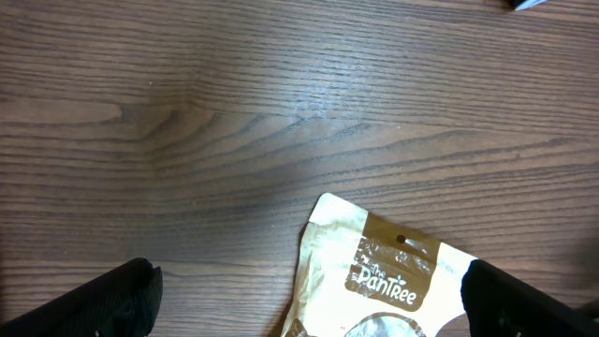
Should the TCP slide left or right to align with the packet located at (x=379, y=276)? Right
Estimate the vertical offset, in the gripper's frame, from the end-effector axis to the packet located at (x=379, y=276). Down: 111 millimetres
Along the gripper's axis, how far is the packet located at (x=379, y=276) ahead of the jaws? 109 millimetres
